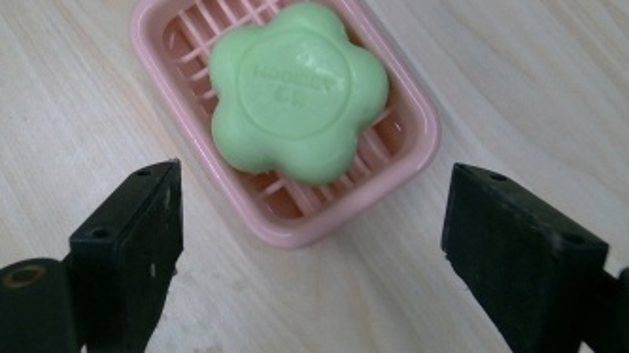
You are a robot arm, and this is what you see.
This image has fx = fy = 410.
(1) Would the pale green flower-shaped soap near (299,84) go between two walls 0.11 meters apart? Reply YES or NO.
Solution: YES.
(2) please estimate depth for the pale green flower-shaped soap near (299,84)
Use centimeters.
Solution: 13.8
